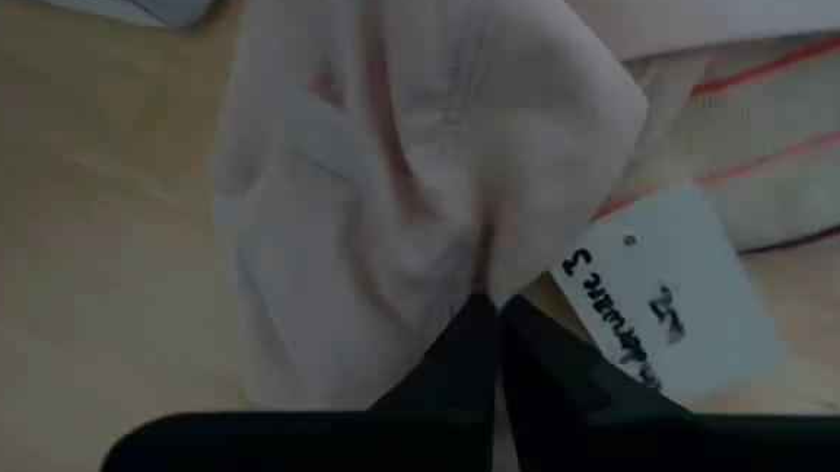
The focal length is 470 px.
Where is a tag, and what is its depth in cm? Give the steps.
Location: (649, 276)
Edge pixels: (616, 212), (712, 392)
Span in the image = √((712 - 616)² + (392 - 212)²) = 204 px
Actual span ≈ 4.8 cm
Distance from the camera = focal length × actual span / span in the image = 470 × 4.8 / 204 = 11.1 cm
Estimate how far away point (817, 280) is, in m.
0.115
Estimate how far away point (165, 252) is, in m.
0.120
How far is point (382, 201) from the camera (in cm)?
10.8
